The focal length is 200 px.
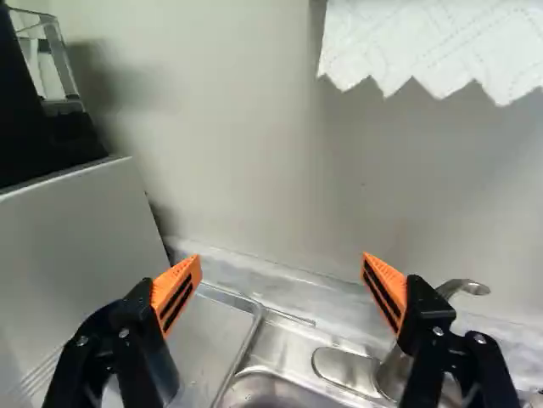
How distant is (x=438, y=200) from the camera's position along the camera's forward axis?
0.916 ft

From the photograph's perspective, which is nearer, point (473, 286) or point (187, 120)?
point (473, 286)

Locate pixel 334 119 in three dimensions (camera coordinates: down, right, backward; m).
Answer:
(-0.126, 0.077, -0.277)

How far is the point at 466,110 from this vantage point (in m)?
0.23

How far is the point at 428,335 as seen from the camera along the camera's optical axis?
3.95 inches

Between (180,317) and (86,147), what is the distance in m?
0.36

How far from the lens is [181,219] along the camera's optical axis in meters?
0.48

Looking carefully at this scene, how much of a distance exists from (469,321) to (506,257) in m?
0.13

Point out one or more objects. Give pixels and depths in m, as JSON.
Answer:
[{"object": "cup", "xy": [167, 361], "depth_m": 0.286}]

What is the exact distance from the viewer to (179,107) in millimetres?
351

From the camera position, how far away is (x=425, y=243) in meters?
0.31

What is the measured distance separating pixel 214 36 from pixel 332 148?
0.23m

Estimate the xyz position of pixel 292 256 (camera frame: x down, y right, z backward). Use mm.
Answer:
(93, 28, -420)

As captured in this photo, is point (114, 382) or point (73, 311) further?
point (114, 382)

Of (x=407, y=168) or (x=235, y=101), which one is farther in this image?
(x=235, y=101)

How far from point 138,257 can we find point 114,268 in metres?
0.04

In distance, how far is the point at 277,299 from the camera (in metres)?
0.45

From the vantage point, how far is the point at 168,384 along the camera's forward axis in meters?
0.30
